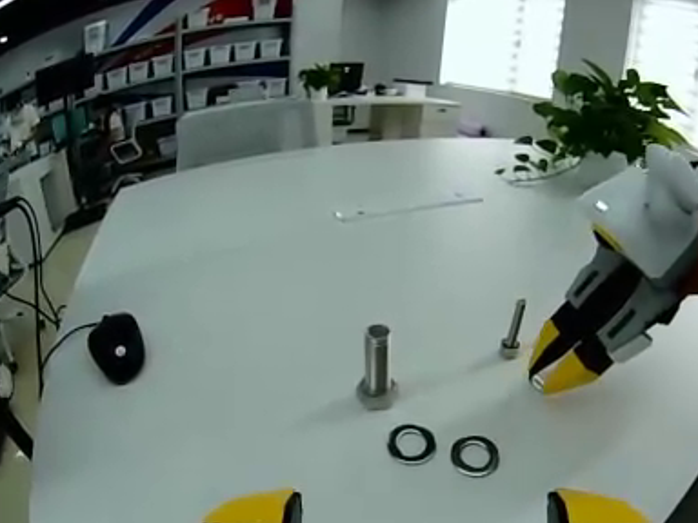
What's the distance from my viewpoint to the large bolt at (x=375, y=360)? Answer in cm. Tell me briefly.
In this image, the depth of the large bolt at (x=375, y=360) is roughly 27.1cm.

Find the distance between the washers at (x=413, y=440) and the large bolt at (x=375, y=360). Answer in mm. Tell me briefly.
Between the washers at (x=413, y=440) and the large bolt at (x=375, y=360), the distance is 67mm.

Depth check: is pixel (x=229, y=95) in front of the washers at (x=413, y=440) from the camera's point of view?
No

